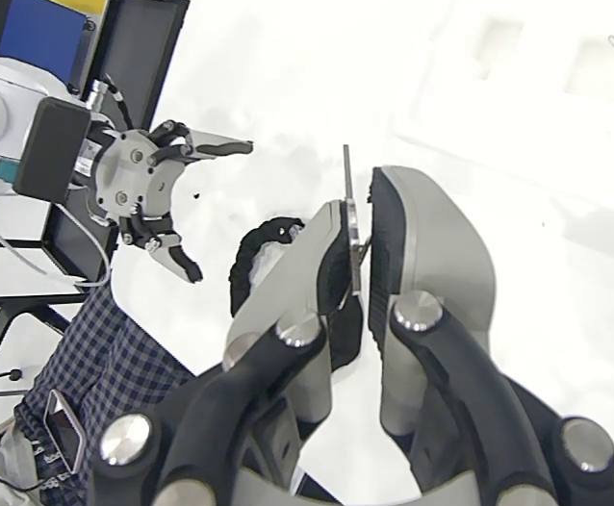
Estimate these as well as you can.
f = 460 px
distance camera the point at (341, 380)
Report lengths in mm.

503 mm from the camera.

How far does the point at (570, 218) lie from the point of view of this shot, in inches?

It's roughly 14.1 in from the lens.

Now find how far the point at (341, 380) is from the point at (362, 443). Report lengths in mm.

About 66 mm, straight-line.

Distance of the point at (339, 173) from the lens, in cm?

That's 50.8 cm.

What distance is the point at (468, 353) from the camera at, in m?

Estimated at 0.079 m.

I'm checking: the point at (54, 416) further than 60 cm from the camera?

yes

